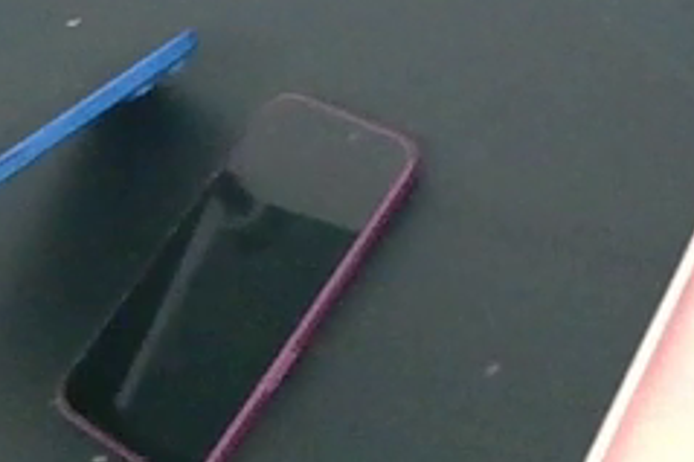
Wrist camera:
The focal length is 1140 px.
Query: Down or up in the picture: which way must the phone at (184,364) go to end up at the pink case at (396,196)?
Result: up
Query: In the wrist camera image, does the pink case at (396,196) need to be moved right or left to be at the phone?
Result: left
